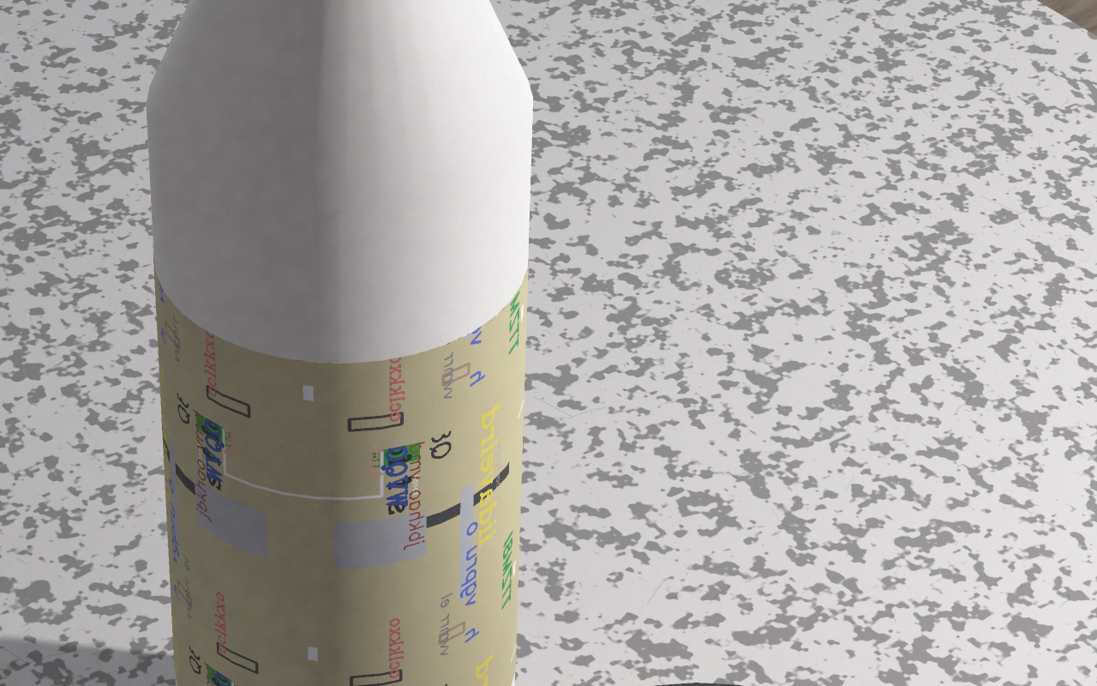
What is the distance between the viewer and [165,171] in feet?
2.07

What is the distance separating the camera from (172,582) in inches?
27.74

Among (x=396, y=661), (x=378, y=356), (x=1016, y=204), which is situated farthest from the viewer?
(x=1016, y=204)

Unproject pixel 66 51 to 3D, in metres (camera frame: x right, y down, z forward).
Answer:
(-0.148, -0.090, 1.010)

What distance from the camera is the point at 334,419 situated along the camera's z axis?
0.64m

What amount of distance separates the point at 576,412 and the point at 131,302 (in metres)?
0.13

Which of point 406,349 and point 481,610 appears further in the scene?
point 481,610

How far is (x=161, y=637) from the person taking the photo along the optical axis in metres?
0.80

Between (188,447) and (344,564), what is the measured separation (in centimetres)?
4.0

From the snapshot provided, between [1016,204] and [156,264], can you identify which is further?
[1016,204]

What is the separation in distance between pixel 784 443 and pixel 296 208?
0.28m

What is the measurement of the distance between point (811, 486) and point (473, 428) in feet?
0.68

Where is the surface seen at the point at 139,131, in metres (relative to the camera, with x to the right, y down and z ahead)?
(-0.122, -0.063, 0.975)

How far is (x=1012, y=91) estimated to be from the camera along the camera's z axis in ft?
3.31

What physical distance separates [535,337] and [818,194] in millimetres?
111

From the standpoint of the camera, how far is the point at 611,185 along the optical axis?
959mm

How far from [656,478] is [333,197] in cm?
25.3

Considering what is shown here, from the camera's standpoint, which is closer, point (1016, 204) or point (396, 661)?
point (396, 661)

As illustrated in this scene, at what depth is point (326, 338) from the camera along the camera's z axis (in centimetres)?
63.3

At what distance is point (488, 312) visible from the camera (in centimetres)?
64.7

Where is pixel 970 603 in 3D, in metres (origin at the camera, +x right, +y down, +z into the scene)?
(0.105, 0.065, 0.814)

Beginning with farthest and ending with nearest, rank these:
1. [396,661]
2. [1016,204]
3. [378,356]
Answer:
[1016,204], [396,661], [378,356]

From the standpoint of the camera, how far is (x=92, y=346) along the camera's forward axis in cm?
88.9
